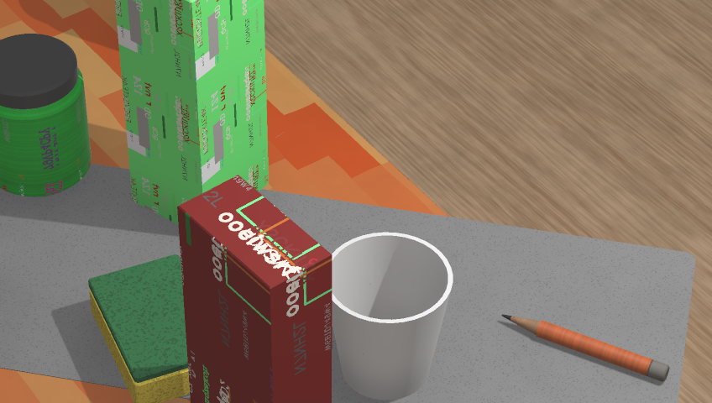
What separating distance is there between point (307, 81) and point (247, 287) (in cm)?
161.9

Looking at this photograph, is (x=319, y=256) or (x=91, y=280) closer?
(x=319, y=256)

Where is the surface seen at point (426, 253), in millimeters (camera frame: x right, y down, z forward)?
(45, 33, 1277)

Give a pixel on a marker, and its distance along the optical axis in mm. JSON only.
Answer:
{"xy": [594, 348], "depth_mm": 1310}

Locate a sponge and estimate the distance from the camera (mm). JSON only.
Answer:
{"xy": [145, 327], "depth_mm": 1291}

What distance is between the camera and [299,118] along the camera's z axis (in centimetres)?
149.5

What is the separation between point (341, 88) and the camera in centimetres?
271.4

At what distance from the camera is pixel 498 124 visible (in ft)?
8.73

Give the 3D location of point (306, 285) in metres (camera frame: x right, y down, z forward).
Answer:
(-0.027, 0.047, 1.119)

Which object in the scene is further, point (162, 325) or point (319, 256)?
point (162, 325)

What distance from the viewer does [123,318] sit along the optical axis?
4.253 ft

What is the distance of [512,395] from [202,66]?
11.39 inches

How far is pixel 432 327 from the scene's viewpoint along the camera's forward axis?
124.7 cm

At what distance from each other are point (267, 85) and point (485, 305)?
10.96 inches

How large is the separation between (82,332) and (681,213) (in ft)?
4.41

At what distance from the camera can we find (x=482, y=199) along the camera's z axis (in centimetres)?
255.3

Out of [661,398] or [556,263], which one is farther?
[556,263]

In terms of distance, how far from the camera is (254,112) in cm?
138.2

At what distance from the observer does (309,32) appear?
9.204 ft
